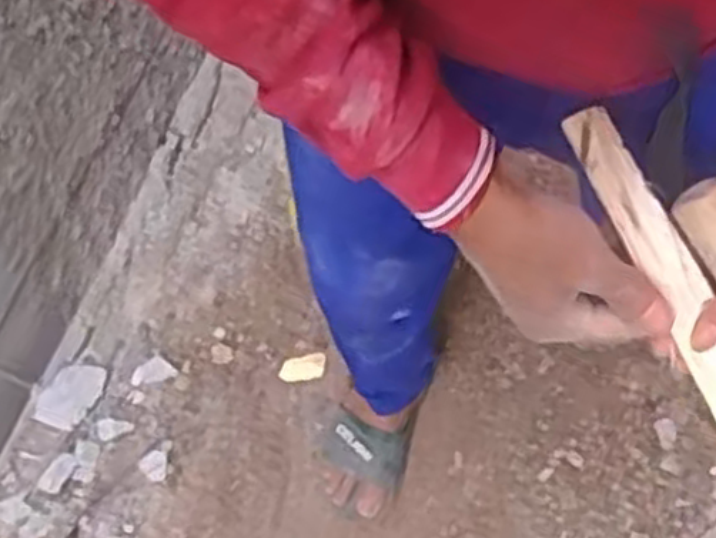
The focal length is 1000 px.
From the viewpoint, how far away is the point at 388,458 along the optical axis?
1.29 meters

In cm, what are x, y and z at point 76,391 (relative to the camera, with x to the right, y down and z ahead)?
(-37.1, 16.5, 138.9)

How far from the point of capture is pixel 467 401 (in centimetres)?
135.3

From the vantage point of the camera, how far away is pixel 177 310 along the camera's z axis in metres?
1.43

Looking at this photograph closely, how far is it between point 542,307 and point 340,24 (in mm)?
176

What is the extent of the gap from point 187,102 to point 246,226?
7.70 inches

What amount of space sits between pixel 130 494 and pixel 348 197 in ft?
2.55

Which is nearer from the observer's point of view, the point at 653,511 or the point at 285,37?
the point at 285,37

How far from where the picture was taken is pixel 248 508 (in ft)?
4.43

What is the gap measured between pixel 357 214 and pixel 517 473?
0.69m

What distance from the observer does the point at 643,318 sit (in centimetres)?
51.8

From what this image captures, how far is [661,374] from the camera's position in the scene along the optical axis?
133.6 cm

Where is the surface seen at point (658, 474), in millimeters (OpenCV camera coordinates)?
(404, 276, 1302)

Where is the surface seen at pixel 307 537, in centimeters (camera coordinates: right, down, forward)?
(-6.4, 35.3, 132.9)

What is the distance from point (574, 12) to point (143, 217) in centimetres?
106.8

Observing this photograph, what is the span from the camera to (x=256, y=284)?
1445mm

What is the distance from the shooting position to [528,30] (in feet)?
1.56

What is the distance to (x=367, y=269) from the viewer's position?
2.674ft

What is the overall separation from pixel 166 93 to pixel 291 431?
49.5 centimetres
